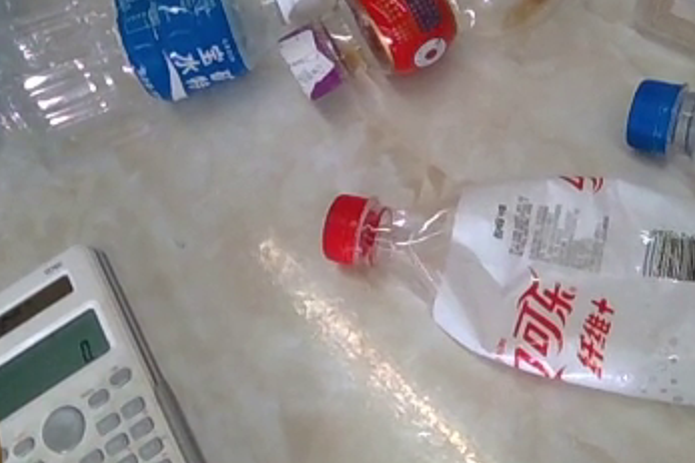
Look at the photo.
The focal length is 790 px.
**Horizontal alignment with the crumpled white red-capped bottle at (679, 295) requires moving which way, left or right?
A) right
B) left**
A) right

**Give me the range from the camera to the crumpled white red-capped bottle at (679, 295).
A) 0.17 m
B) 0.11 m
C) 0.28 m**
C) 0.28 m

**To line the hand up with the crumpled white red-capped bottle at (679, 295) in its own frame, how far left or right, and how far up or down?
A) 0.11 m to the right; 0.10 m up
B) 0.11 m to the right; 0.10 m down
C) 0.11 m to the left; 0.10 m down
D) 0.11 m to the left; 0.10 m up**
B) 0.11 m to the right; 0.10 m down

